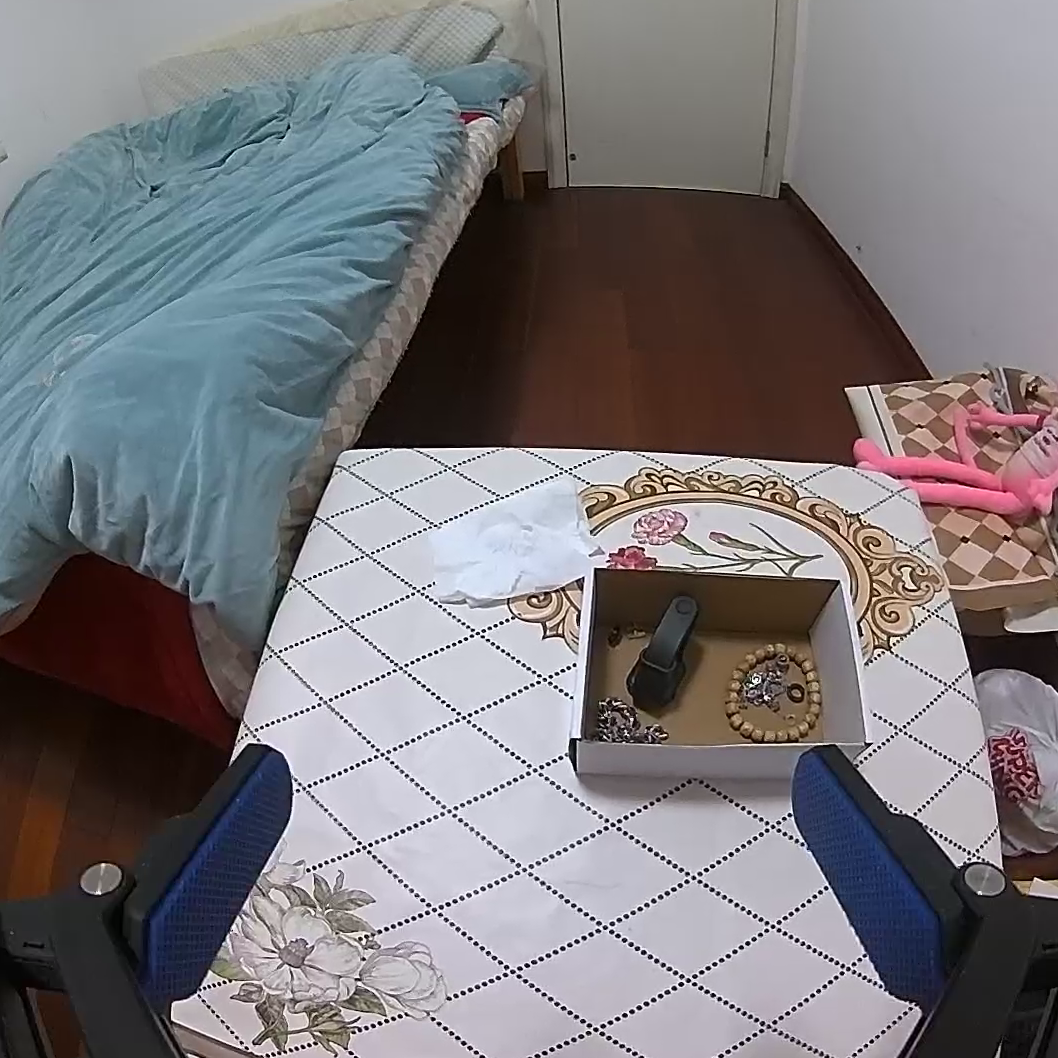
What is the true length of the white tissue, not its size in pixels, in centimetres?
12.8 centimeters
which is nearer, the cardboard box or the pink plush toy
the cardboard box
